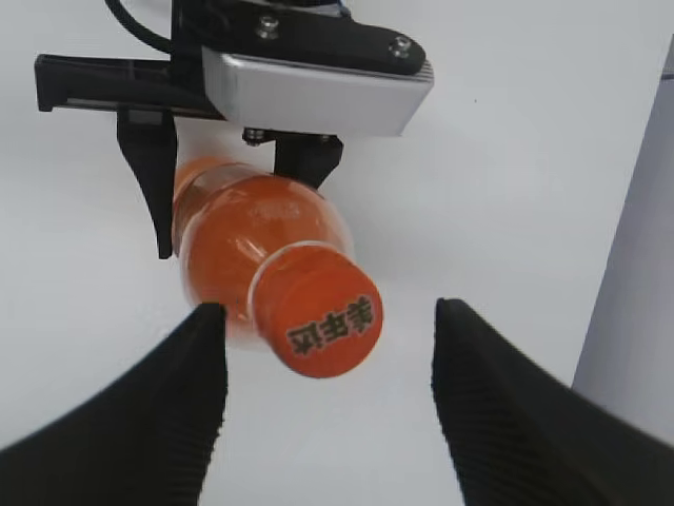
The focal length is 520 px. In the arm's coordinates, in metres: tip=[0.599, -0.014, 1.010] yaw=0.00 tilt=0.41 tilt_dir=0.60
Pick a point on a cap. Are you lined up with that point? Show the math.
Cap: pixel (318, 320)
Where the gripper would land: (333, 340)
Offset right in the picture: about -0.003 m
Offset up in the picture: about 0.005 m
Picture right, in the arm's axes = (cos(yaw), sin(yaw)) = (cos(0.00), sin(0.00)) = (1.000, 0.000)
Picture up, in the arm's axes = (-sin(yaw), cos(yaw)) = (0.000, 1.000)
Move = offset right * picture right + offset up * picture up = -0.003 * (1.000, 0.000) + 0.005 * (0.000, 1.000) = (-0.003, 0.005) m
New position = tip + move = (0.599, -0.014) + (-0.003, 0.005) = (0.596, -0.009) m
Distance to move = sqrt((-0.003)^2 + 0.005^2) = 0.006 m
Lined up (within 0.02 m)? 0.006 < 0.02, so yes
